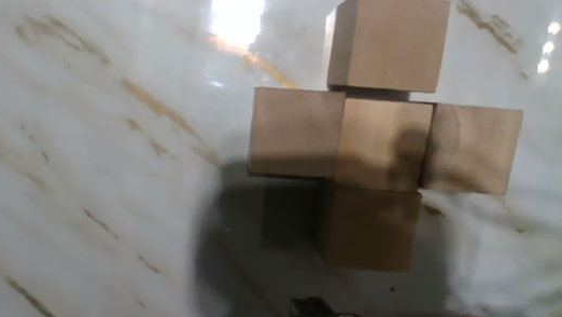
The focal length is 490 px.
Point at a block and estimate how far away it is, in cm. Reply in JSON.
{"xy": [474, 133], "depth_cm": 32.5}
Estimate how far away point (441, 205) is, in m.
0.398
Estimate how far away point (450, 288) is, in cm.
41.5
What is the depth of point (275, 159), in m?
0.331
